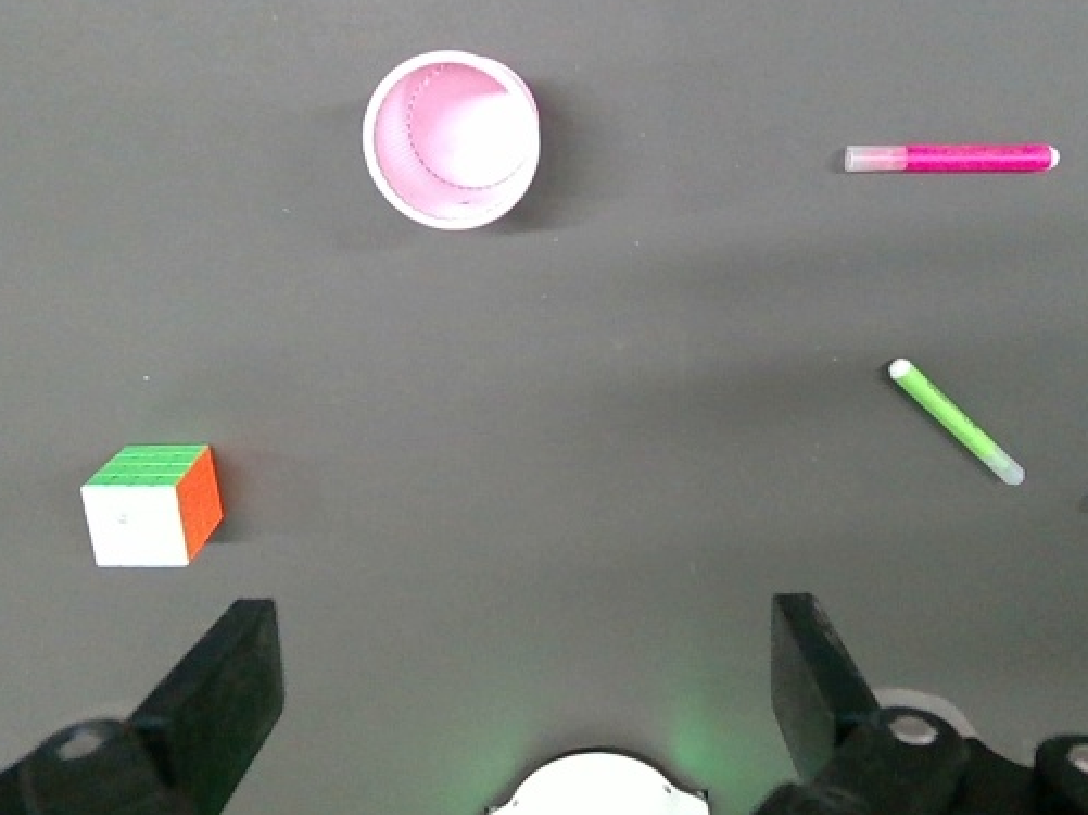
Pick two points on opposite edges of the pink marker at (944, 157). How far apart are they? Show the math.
Real size ≈ 13.6 cm
Opposite edges: (845, 157), (1058, 157)
Size in the image = 1058 − 845 = 213 px
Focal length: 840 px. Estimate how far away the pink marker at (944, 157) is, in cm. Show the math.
Depth = focal length × real size / size in the image = 840 × 13.6 / 213 = 53.6 cm
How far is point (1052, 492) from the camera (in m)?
0.61
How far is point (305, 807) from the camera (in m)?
0.70
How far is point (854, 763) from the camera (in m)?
0.10
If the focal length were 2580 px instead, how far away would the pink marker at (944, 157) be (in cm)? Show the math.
Depth = focal length × real size / size in the image = 2580 × 13.6 / 213 = 164.7 cm
